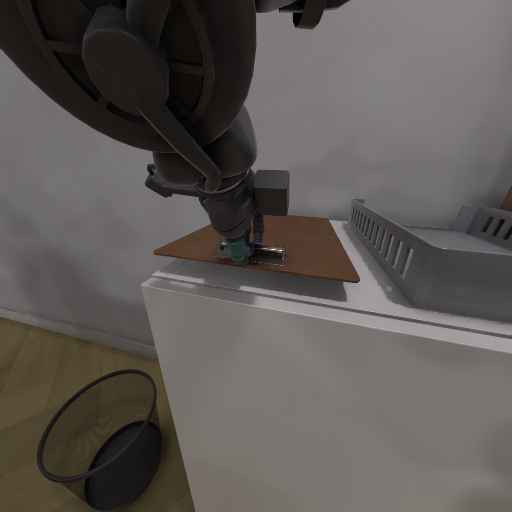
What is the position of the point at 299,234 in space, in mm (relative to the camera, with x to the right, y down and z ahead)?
(72, -36, 320)

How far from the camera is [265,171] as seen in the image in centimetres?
12.0

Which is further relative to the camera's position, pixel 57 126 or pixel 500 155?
pixel 57 126

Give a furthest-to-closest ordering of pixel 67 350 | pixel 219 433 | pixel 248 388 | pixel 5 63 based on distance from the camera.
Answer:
1. pixel 67 350
2. pixel 5 63
3. pixel 219 433
4. pixel 248 388

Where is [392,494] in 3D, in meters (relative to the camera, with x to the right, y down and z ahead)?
(0.177, 0.309, 0.250)

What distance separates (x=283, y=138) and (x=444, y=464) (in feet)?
2.033

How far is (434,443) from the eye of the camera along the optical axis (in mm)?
199

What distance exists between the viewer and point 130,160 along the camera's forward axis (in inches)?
24.72

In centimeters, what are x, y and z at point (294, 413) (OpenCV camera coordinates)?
(4.7, 19.2, 23.5)

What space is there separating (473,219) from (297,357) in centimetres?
51.4

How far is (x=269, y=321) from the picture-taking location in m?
0.189

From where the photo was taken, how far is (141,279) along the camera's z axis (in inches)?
32.52

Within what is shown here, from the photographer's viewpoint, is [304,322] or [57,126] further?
[57,126]

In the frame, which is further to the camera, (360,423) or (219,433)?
(219,433)

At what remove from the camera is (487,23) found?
13.95 inches

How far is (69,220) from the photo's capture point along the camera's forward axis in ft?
2.608

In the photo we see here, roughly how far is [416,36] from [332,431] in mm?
698

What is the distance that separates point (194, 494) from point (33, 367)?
1.089m

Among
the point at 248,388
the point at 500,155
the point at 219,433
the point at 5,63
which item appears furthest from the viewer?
the point at 5,63

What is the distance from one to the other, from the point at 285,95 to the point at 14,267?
1.526 m

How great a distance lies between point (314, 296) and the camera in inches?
7.89

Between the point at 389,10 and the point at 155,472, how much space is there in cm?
134.5

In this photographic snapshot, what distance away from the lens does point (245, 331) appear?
0.202 metres
